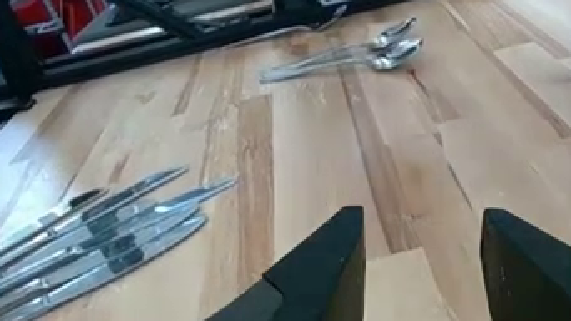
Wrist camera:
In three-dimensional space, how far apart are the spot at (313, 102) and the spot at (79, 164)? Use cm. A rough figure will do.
Close to 22 centimeters.
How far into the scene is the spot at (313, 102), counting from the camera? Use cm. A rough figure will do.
51 centimeters.
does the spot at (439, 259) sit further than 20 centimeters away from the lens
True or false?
True.
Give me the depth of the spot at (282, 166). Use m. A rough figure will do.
It's 0.43 meters away.
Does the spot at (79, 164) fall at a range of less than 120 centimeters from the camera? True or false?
True.
